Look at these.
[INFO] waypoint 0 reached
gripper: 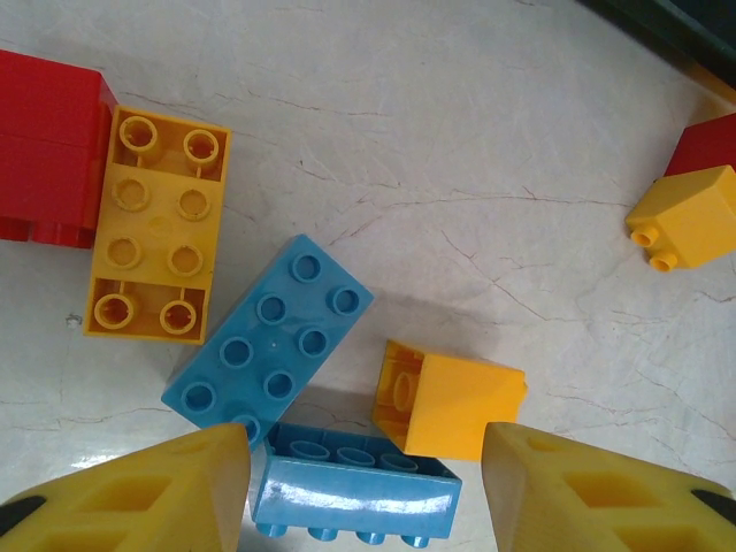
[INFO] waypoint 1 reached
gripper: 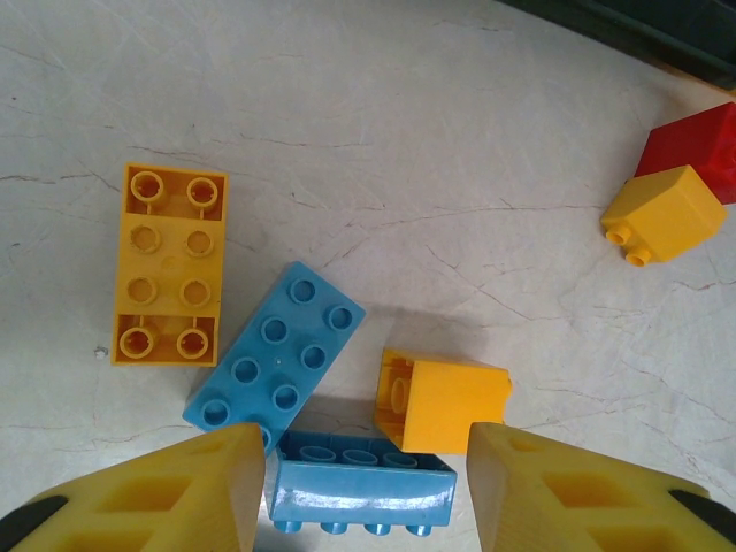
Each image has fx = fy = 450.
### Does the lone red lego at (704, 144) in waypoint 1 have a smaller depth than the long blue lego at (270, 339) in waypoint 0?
No

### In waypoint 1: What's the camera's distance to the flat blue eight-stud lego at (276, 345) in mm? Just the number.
152

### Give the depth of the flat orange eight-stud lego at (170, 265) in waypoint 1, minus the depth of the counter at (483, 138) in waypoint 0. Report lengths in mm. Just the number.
-37

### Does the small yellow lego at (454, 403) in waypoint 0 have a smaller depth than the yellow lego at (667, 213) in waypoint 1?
Yes

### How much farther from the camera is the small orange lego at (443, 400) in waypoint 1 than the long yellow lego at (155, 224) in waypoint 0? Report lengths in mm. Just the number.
32

